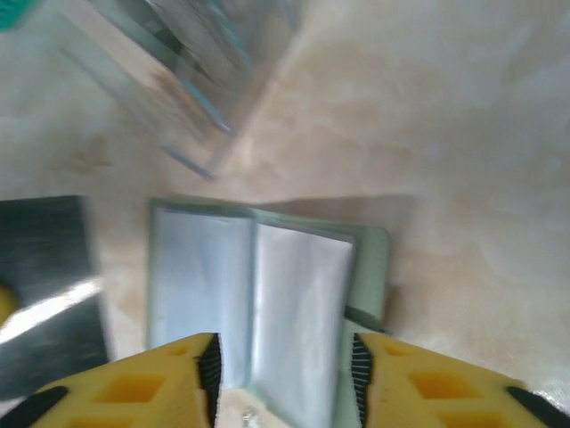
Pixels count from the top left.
- Tell me if the point at (x=509, y=97) is farther away than the point at (x=207, y=330). Reply YES or NO.
- NO.
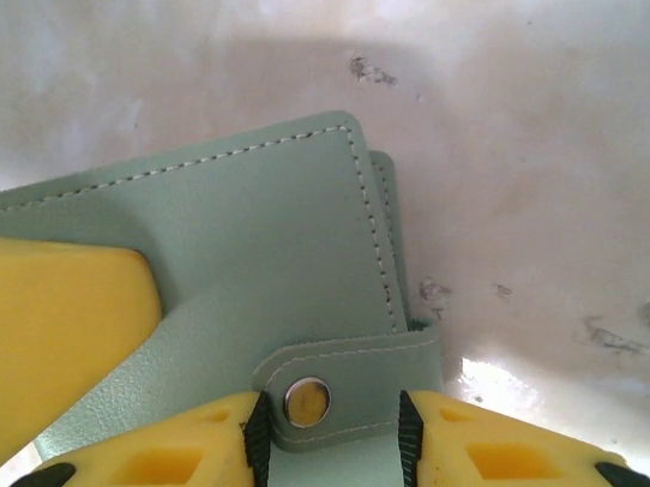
- Tell me if the point at (x=76, y=0) is farther away than the point at (x=463, y=392). Reply YES or NO.
- YES.
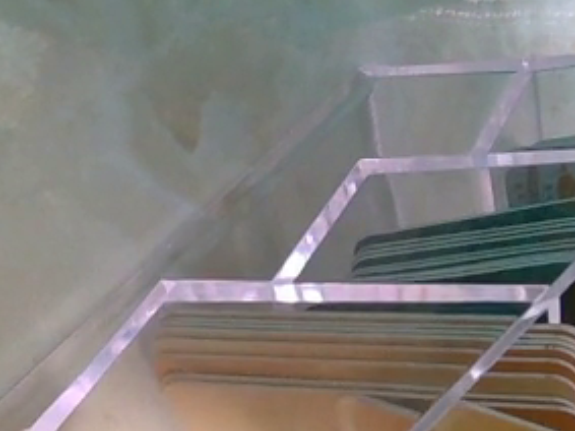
- Tell me if the point at (x=366, y=100) is farther away than the point at (x=177, y=143). Reply YES or NO.
- YES.
